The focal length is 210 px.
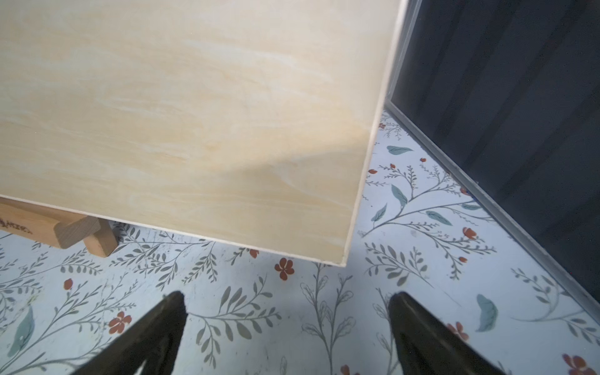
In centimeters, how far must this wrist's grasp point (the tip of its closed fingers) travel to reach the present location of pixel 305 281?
8.0

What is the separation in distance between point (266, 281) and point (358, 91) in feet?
0.48

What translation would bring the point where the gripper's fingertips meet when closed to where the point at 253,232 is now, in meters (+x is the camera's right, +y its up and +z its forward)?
(-0.025, 0.021, 0.042)

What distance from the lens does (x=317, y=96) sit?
0.10m

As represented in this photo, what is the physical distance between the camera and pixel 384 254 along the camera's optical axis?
0.606 feet

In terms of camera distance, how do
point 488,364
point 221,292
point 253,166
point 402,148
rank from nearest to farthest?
1. point 488,364
2. point 253,166
3. point 221,292
4. point 402,148

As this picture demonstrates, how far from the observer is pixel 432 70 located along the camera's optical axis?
0.33 m

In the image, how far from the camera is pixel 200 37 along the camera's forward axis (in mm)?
100

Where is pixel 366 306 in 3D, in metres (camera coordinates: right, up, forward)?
(0.057, -0.086, 0.158)

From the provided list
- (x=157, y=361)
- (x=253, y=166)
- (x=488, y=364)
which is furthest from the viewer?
(x=253, y=166)

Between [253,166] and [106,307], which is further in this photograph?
[106,307]

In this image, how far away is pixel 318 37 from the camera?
9.2 cm

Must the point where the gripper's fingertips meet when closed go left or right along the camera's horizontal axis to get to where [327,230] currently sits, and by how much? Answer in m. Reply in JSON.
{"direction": "right", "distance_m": 0.022}

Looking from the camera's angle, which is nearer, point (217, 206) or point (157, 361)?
point (157, 361)

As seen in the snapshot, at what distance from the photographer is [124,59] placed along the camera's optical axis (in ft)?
0.36

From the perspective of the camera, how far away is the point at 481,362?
6.3 centimetres

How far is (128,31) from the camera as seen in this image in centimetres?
10.5

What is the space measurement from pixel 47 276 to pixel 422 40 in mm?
532

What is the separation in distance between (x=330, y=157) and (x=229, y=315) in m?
0.13

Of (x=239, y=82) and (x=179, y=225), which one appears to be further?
(x=179, y=225)

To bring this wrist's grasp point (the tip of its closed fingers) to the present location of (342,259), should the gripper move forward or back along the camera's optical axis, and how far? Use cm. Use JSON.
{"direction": "forward", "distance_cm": 3.8}

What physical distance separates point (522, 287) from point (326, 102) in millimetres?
212

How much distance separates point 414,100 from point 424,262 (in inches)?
11.70

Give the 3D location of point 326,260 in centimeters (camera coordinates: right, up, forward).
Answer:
(2.3, -4.6, 13.6)

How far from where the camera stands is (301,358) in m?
0.14

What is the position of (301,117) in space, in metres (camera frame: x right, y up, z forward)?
(0.005, 0.031, 0.106)
